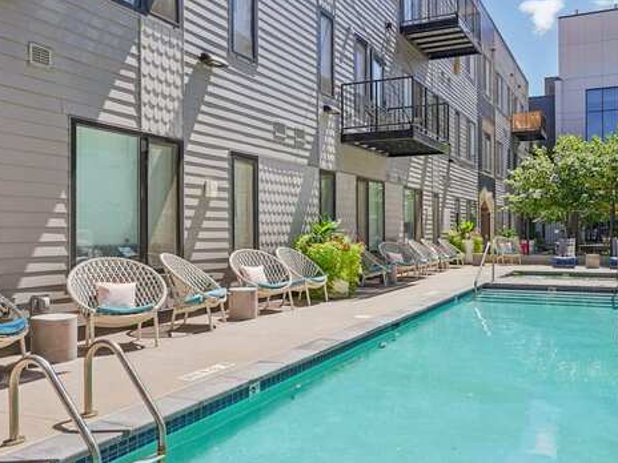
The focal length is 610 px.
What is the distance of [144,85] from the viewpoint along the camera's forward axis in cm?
700

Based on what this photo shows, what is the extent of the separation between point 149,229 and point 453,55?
11.5 meters

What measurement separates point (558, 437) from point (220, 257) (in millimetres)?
5206

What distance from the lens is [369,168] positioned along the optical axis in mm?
12868

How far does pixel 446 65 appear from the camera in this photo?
17.7 m

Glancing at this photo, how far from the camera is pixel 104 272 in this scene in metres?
6.27

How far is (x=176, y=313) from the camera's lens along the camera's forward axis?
7.15 m

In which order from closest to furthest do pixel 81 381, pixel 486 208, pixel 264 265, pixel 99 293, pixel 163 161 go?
pixel 81 381 < pixel 99 293 < pixel 163 161 < pixel 264 265 < pixel 486 208

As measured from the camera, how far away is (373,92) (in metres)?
12.8

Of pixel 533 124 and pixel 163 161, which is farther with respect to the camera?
pixel 533 124

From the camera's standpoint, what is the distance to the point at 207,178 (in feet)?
26.1

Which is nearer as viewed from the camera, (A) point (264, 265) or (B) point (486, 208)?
(A) point (264, 265)

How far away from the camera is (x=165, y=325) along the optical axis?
23.3 feet

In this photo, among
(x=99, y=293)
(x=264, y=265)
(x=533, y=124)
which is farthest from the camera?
(x=533, y=124)

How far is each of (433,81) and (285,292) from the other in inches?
398

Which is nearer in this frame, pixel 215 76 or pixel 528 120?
pixel 215 76

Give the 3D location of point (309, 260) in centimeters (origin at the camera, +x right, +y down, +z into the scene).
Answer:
(2, 43, 933)

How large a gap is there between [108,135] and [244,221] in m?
2.66

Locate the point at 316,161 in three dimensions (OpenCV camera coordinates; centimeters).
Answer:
(13, -123, 1073)

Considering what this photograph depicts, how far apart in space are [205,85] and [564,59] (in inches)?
1171

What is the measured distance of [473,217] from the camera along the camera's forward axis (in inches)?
808

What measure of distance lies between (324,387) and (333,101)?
7306 millimetres

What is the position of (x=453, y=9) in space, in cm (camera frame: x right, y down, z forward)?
(417, -641, 1731)
